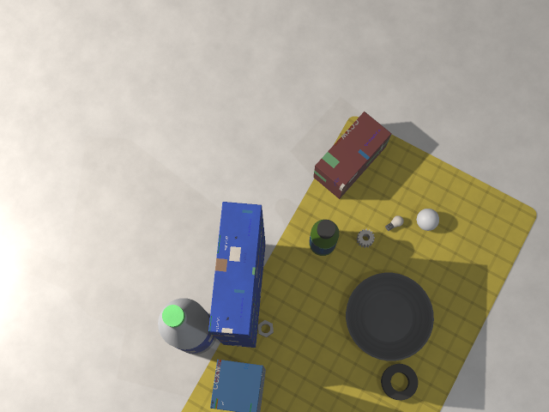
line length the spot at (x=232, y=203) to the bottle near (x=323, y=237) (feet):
0.7
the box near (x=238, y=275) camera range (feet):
3.6
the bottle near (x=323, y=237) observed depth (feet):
4.3
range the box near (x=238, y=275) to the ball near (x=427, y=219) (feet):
1.4
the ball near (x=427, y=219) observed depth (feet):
4.5
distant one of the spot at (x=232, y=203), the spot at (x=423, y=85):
spot at (x=423, y=85)
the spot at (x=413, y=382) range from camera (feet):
4.4
